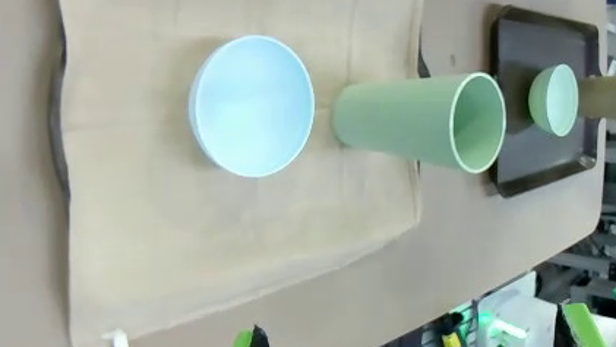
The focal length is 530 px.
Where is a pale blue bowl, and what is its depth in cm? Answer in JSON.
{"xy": [252, 100], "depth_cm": 44.7}
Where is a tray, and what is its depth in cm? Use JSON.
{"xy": [531, 41], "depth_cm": 81.4}
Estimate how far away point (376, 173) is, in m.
0.599
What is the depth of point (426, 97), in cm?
45.2
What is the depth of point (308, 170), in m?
0.535
